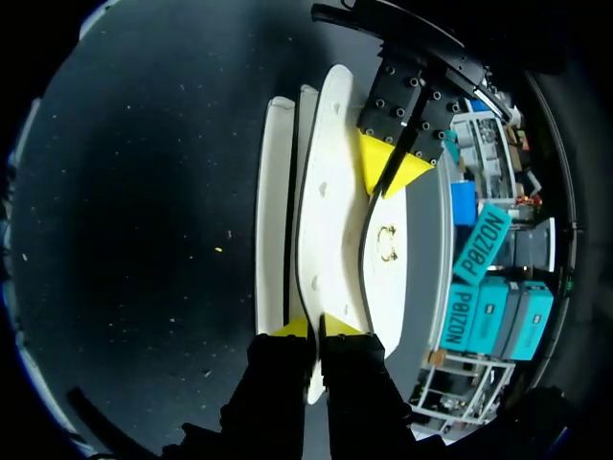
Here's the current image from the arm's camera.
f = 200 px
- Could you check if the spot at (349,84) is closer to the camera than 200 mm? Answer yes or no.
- Yes.
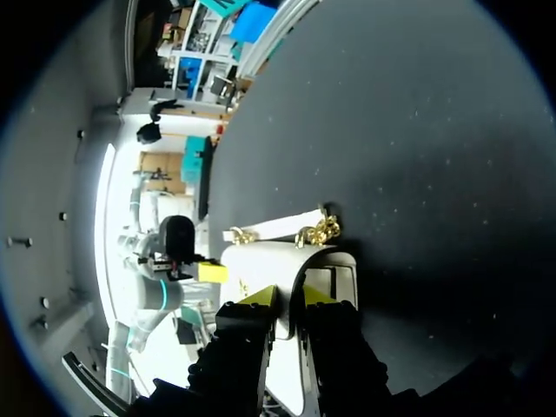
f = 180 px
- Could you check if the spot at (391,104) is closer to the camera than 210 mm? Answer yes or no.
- Yes.
